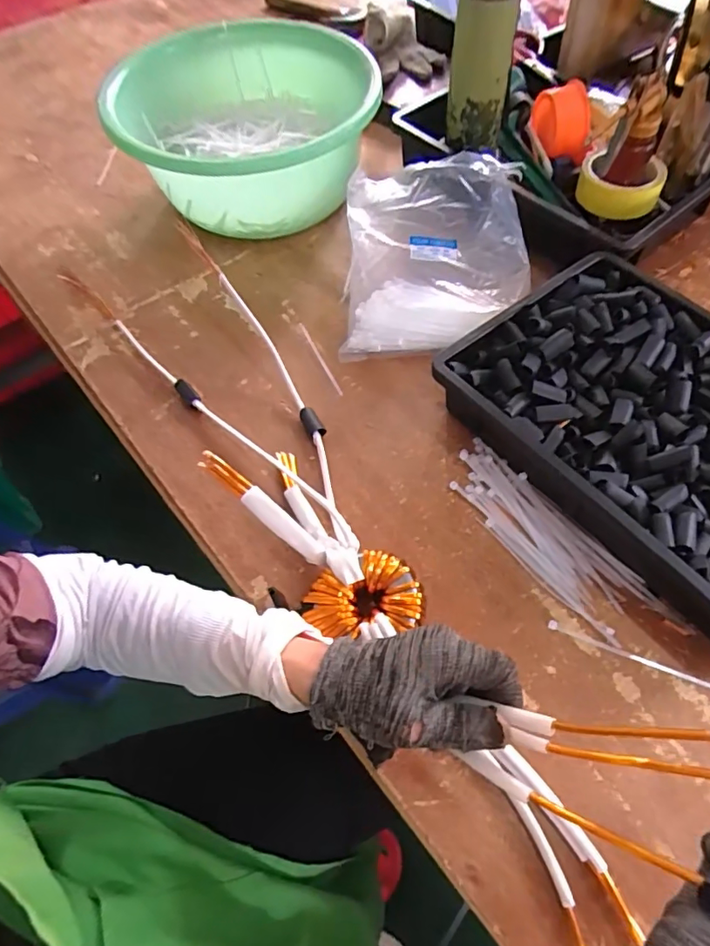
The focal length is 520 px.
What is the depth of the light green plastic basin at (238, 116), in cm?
64.2
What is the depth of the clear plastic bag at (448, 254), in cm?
58.5
